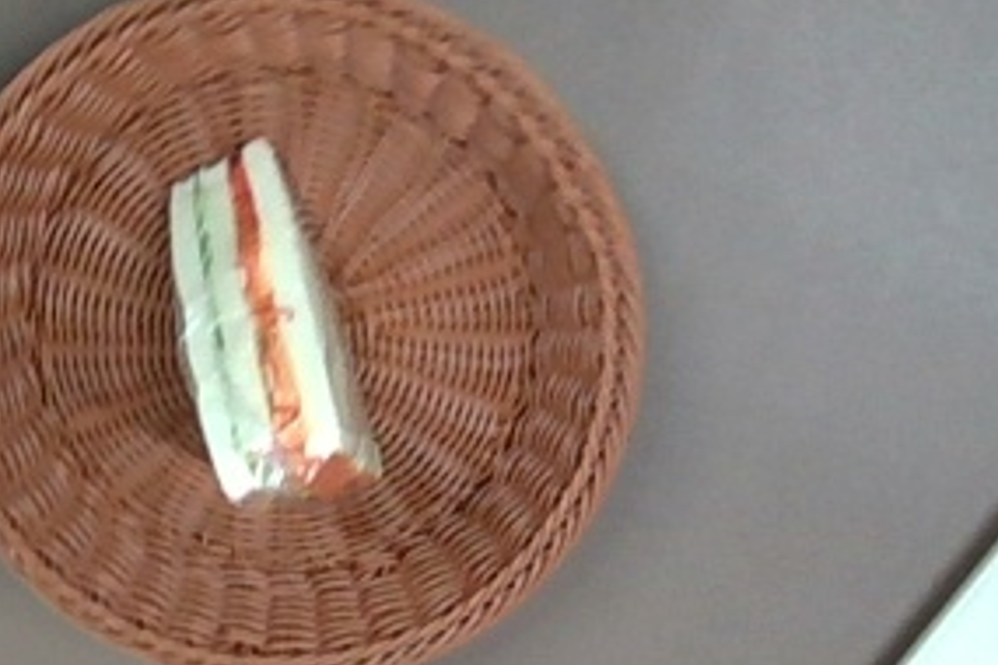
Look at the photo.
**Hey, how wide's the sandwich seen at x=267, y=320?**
The sandwich seen at x=267, y=320 is roughly 6.0 cm across.

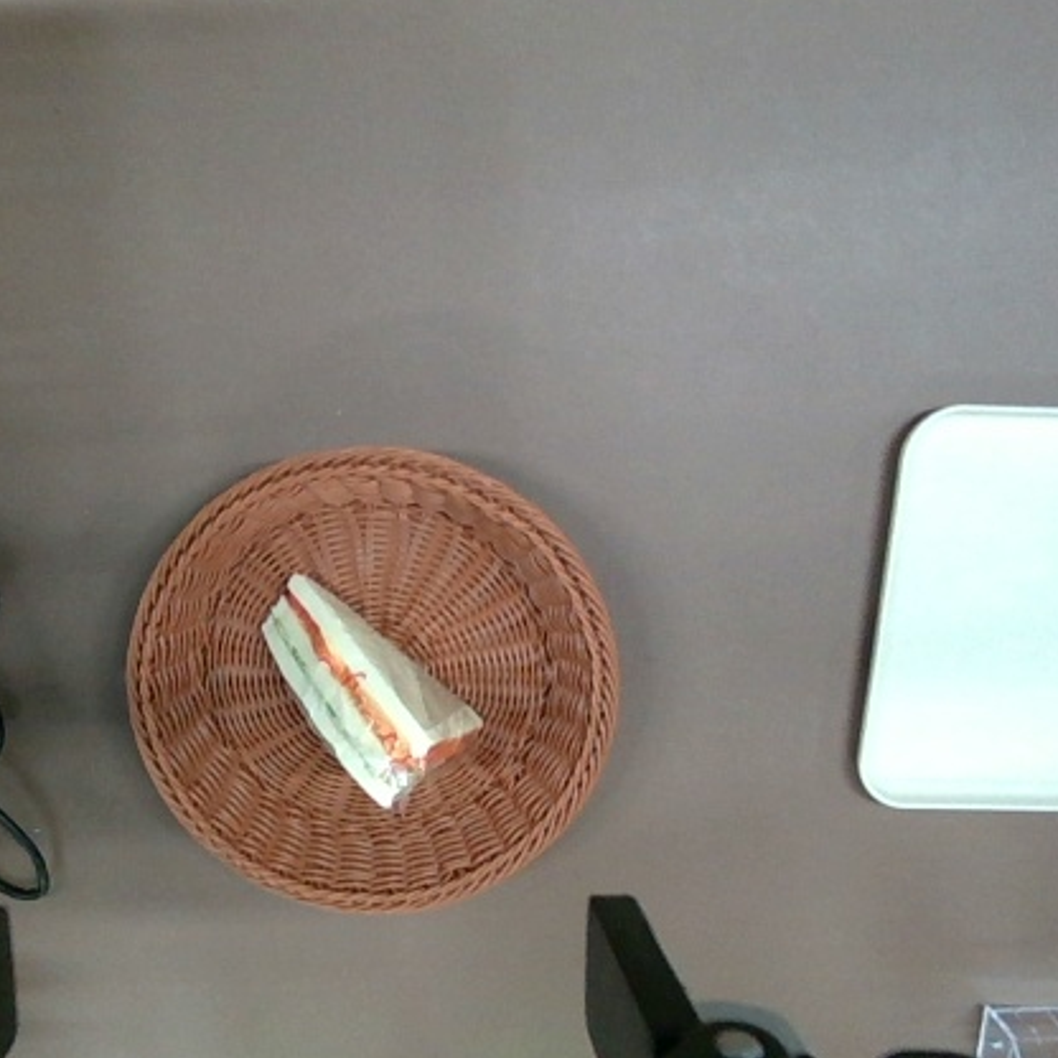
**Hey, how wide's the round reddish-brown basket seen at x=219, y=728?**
The round reddish-brown basket seen at x=219, y=728 is roughly 29.0 cm across.

